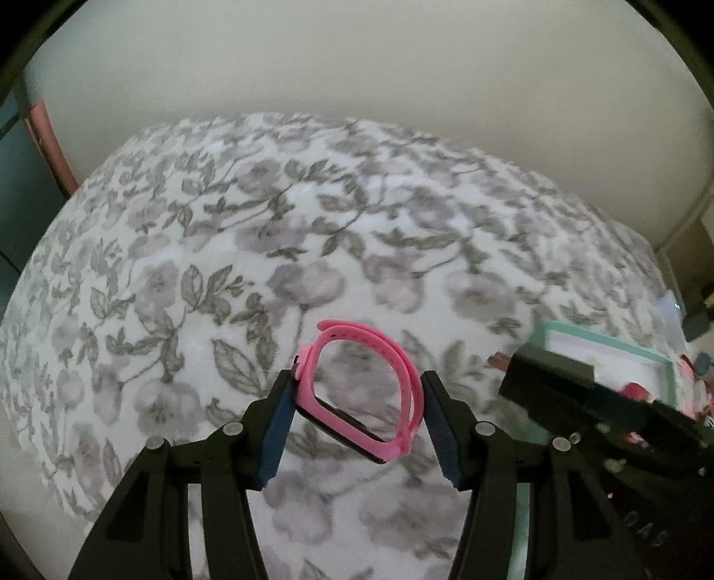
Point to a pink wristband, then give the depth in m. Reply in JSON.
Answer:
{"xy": [352, 352], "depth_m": 0.210}

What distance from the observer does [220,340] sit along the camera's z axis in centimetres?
20.7

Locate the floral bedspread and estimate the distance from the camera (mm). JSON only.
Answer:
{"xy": [312, 232], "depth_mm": 261}

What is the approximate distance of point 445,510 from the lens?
154mm

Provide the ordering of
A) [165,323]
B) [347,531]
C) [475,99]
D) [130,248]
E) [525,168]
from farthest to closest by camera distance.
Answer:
[525,168] > [475,99] > [130,248] > [165,323] > [347,531]

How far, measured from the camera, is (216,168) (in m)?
0.318

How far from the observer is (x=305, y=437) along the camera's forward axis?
0.584ft

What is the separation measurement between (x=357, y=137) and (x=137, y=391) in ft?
1.387

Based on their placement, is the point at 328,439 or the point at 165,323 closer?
the point at 328,439

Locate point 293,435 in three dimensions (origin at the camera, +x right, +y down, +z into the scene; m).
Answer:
(-0.044, 0.092, 0.178)

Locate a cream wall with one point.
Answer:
(357, 67)

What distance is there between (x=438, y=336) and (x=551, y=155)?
426 millimetres

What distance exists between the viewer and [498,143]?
36.7cm

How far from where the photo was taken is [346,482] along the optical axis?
0.540 feet

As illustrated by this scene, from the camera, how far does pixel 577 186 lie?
36.0 centimetres

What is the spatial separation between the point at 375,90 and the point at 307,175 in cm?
22.7

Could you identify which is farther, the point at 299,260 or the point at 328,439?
the point at 299,260

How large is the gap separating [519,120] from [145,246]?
58.1 cm

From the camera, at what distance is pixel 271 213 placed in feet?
0.898

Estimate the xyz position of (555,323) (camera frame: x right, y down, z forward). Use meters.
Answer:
(0.178, 0.015, 0.197)
